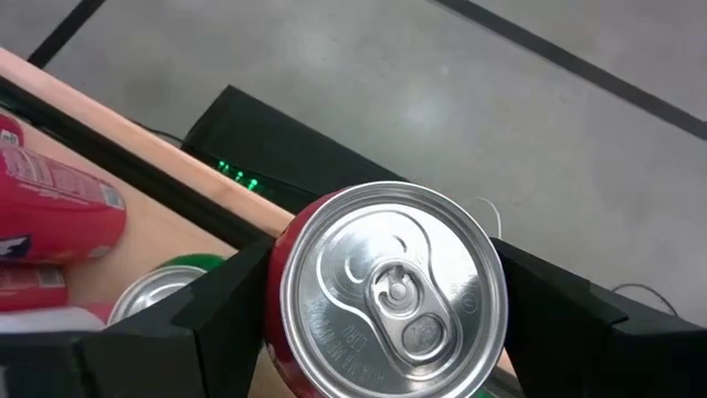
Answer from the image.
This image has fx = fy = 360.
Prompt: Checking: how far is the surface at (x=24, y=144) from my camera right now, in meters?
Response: approximately 0.29 m

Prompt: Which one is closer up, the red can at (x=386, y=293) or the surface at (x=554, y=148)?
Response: the red can at (x=386, y=293)

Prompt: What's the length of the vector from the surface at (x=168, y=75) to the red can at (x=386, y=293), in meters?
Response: approximately 1.45 m

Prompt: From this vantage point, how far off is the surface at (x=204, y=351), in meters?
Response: approximately 0.06 m

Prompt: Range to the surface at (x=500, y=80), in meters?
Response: approximately 1.30 m

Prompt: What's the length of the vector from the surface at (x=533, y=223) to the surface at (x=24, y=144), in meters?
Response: approximately 1.24 m

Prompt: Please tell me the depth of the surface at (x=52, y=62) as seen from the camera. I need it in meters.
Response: approximately 1.29 m

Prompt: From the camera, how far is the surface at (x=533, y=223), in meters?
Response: approximately 1.17 m

